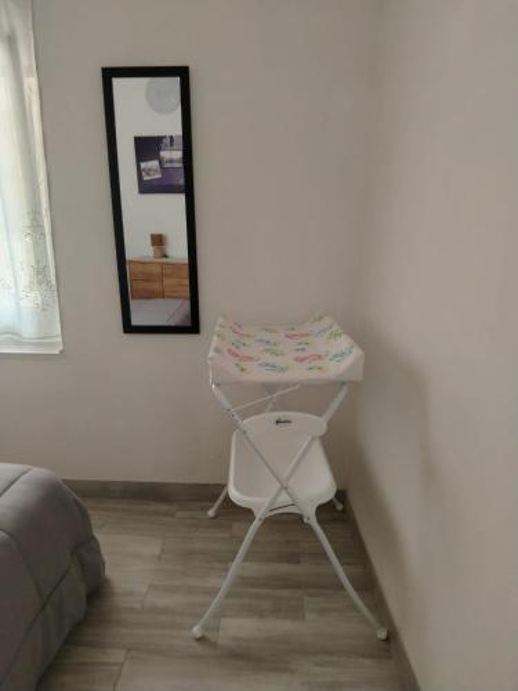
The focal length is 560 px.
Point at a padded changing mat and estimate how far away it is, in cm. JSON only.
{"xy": [283, 353], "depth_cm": 198.0}
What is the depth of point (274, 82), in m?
2.096
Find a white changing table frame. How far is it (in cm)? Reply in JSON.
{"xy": [272, 499], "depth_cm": 180.3}
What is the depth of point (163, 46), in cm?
207.5
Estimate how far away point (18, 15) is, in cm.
204.6
